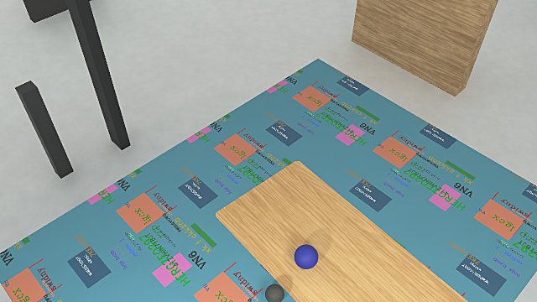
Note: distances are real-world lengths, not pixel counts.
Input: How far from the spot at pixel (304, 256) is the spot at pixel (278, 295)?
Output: 0.108 metres
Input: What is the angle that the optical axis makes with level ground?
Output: 47 deg
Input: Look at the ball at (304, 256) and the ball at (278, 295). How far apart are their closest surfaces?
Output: 0.066 metres
